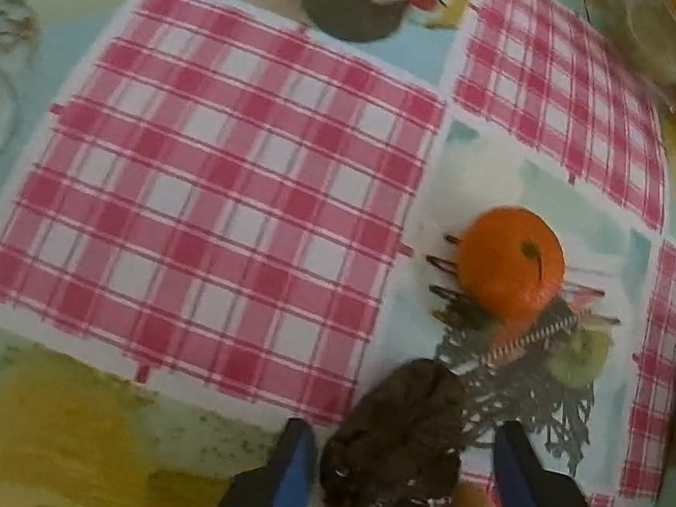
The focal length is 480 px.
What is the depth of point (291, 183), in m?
0.14
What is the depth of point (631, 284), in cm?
19.9
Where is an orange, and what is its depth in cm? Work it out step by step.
Position in the image: (510, 260)
Opposite edges: (470, 227), (553, 298)
Apparent span = √((553 − 470)² + (298 − 227)²) = 109 px
Actual span ≈ 3.5 cm
Distance = focal length × actual span ÷ apparent span = 480 × 3.5 ÷ 109 = 15.4 cm
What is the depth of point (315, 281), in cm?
14.3
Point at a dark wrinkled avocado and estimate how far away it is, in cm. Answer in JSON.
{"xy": [393, 461], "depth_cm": 11.3}
